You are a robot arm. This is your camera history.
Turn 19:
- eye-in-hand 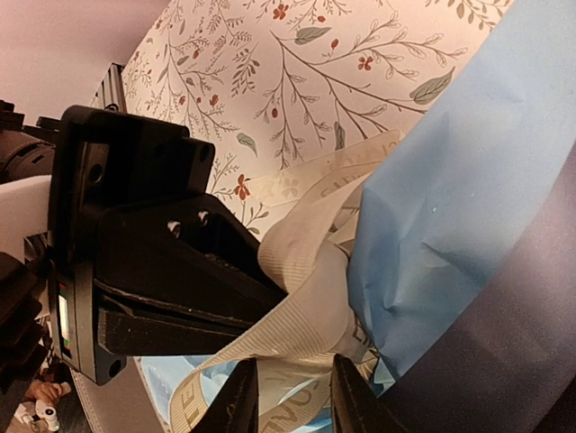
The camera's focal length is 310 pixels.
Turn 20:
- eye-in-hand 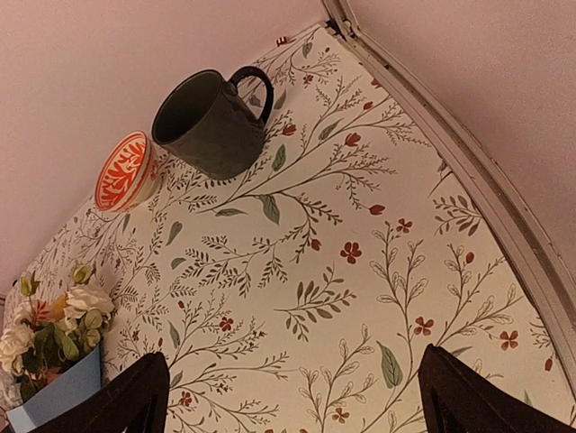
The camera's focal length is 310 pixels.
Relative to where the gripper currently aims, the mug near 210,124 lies 69 millimetres to the left and 50 millimetres up.
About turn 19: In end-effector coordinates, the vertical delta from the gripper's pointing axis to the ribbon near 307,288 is 34 millimetres up.
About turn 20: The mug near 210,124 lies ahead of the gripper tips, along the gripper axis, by 202 millimetres.
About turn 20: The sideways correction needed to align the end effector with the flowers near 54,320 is 311 millimetres to the left.
